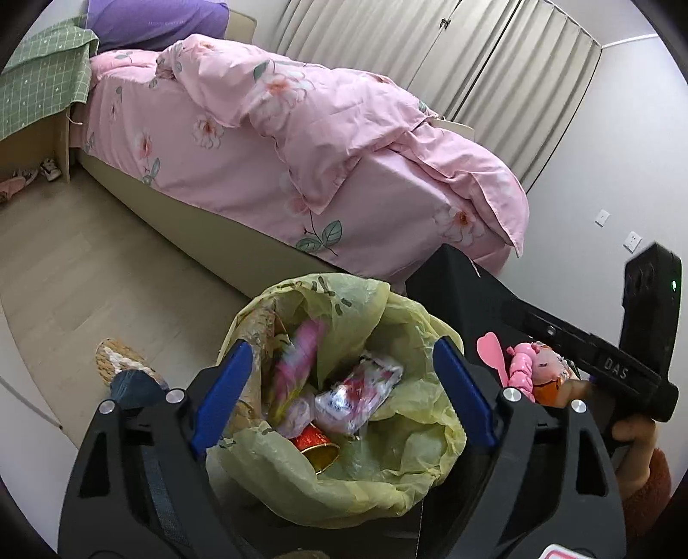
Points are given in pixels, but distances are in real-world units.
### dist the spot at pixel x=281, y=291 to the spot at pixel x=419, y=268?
~34.4 centimeters.

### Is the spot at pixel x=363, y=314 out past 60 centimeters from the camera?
Nope.

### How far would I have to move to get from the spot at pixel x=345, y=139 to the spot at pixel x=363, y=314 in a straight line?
~31.8 centimeters.

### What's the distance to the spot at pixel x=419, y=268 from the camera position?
~50.1 centimeters.

